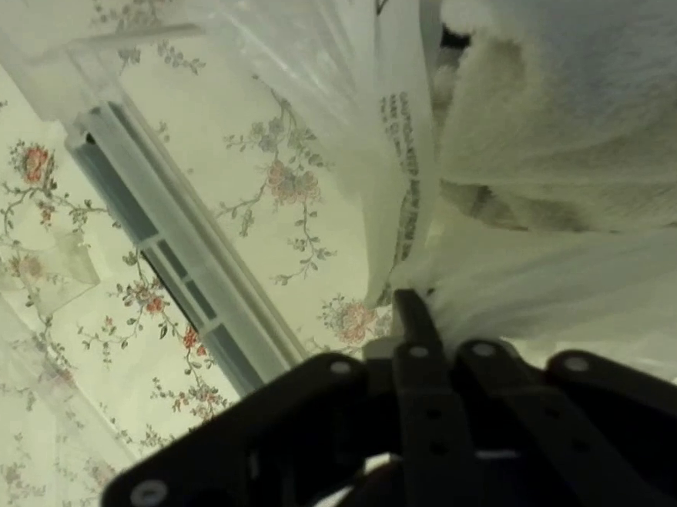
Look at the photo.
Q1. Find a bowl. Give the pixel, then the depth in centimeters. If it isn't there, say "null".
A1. null

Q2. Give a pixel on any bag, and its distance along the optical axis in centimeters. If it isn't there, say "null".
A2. (x=594, y=293), 15.6cm

